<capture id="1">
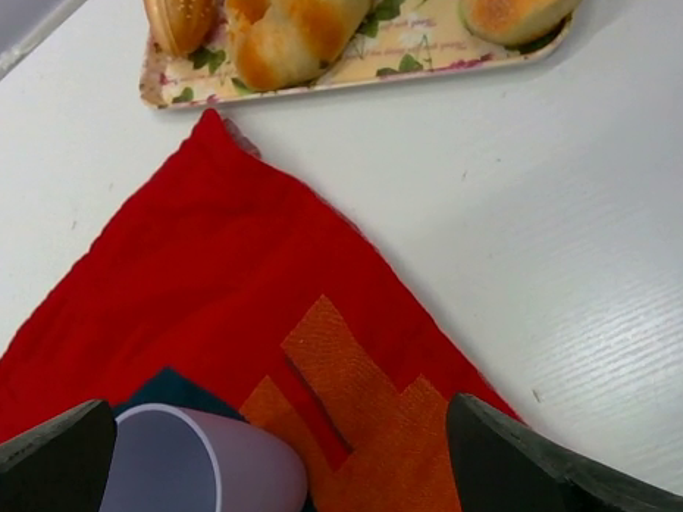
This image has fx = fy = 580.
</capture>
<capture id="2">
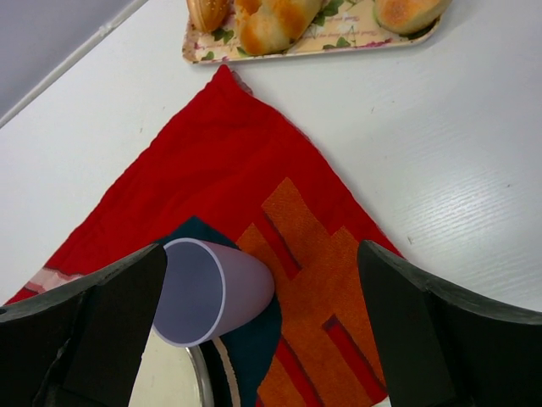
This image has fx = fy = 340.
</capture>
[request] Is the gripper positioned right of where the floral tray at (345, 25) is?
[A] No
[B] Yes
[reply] A
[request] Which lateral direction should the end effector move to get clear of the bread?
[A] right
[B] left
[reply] B
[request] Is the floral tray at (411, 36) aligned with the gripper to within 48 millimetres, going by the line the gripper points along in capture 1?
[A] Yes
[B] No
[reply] B
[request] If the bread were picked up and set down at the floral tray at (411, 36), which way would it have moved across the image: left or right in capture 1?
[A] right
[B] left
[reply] A
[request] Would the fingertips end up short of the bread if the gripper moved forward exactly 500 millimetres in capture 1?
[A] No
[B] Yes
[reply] A
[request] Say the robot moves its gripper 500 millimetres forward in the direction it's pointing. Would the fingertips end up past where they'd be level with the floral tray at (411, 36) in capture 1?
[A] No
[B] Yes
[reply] B
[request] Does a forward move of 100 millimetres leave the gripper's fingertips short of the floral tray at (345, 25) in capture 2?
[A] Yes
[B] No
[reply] A
